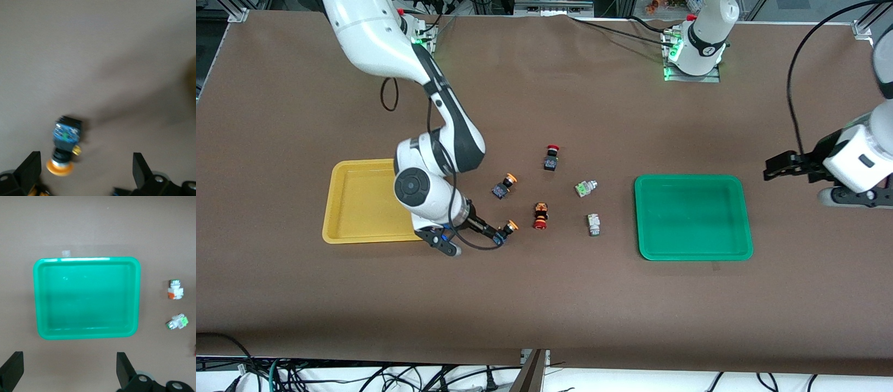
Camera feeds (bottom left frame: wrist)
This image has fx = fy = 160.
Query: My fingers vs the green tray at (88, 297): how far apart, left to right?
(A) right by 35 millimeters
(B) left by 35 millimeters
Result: A
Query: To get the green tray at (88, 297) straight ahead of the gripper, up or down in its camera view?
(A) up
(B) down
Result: A
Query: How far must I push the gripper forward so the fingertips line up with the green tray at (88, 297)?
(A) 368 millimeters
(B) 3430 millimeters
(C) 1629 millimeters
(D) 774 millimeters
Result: A
